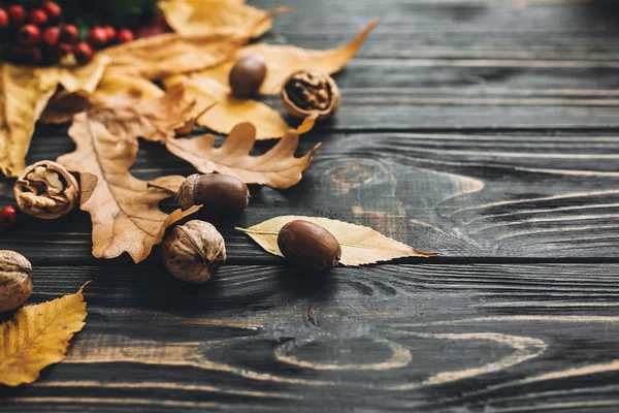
| physical length of the small acorn at (214, 193) (m) | 0.034 |
| gripper opening for the walnut at (46, 190) (m) | 0.031 |
| the walnut at (46, 190) camera distance (m) | 0.472 |
| grip width for the small acorn at (214, 193) (m) | 0.019 |
| the small acorn at (214, 193) range from camera (m) | 0.470 |
| breadth of the walnut shell at (194, 251) (m) | 0.029 |
| viewer distance to the walnut shell at (194, 251) (m) | 0.441 |
